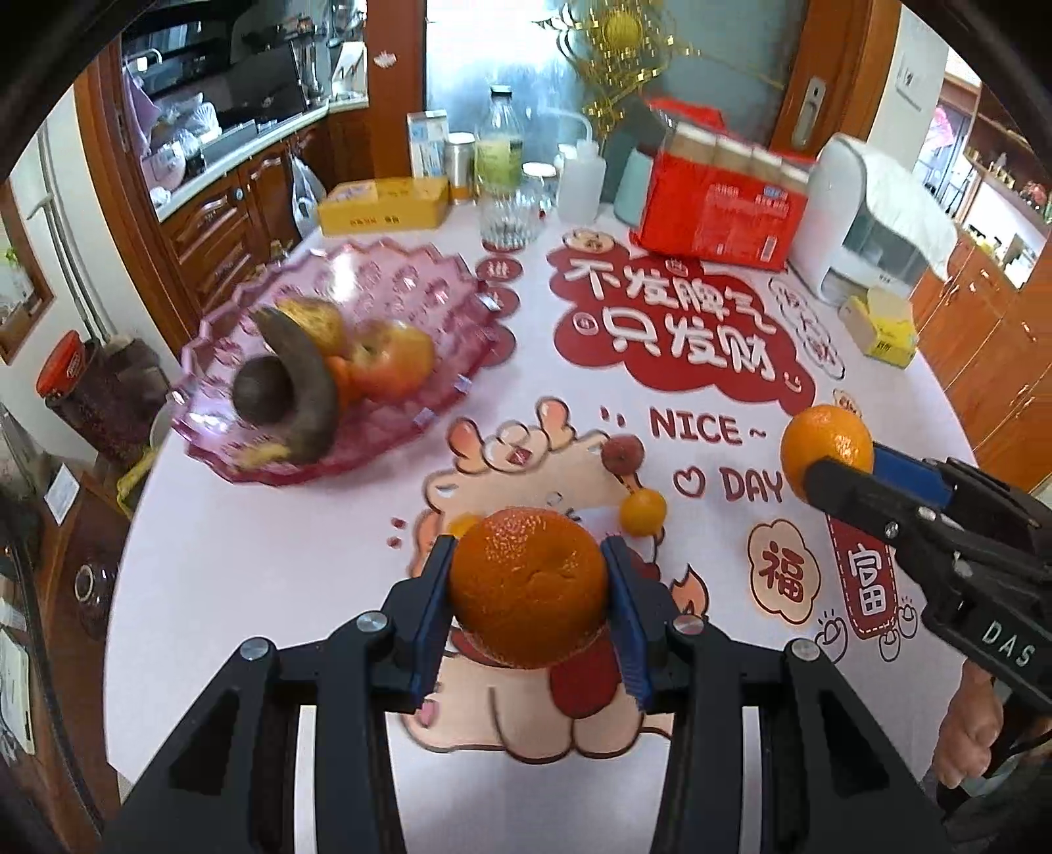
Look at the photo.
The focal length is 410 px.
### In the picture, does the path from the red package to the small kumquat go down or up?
down

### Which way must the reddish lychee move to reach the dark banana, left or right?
left

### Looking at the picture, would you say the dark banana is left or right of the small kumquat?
left

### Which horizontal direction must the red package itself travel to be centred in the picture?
left

